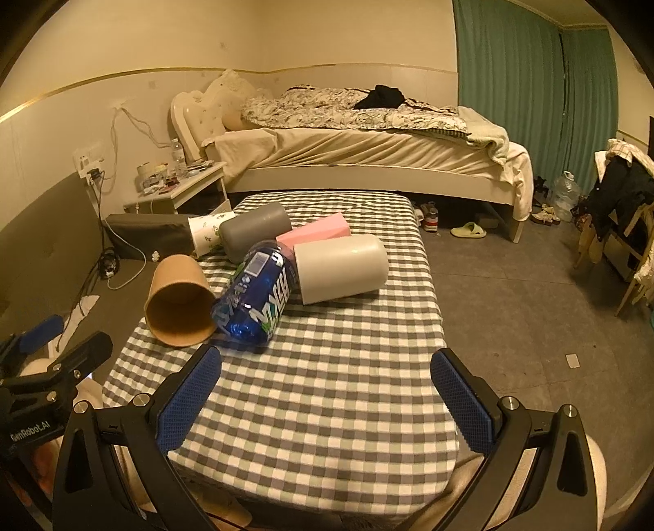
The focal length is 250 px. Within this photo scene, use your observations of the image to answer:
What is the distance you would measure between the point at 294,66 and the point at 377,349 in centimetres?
293.1

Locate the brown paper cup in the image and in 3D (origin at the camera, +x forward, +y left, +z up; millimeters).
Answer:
[180,304], at (302, 200, -42)

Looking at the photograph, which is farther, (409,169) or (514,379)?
(409,169)

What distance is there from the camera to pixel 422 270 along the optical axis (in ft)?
1.11

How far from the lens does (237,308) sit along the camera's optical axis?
0.23 m

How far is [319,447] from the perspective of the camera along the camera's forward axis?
6.76 inches

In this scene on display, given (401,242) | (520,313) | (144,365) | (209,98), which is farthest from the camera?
(209,98)

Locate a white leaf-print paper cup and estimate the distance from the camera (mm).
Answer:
[207, 235], 366 mm

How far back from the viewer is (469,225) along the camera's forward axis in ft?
4.47

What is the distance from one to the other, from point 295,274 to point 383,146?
3.652ft

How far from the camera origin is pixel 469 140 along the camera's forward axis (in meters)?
0.98

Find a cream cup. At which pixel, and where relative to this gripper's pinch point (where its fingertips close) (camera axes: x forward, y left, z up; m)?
(341,268), offset (0.140, -0.015, 0.043)

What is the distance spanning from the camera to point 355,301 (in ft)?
0.99

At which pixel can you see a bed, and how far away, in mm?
(368, 155), 1177 mm

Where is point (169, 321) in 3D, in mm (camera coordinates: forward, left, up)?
(272, 200, -60)

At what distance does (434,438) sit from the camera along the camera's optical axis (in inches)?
6.53

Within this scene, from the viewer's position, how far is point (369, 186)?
1256 millimetres

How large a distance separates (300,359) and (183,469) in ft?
0.54

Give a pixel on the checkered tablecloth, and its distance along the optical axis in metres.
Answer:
[319,409], 0.200 metres

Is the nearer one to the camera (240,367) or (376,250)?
(240,367)

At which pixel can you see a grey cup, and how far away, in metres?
(254,231), 0.349 metres

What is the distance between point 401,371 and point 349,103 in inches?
72.85

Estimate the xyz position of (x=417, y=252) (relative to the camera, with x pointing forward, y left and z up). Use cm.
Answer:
(37.0, -13.9, 3.4)
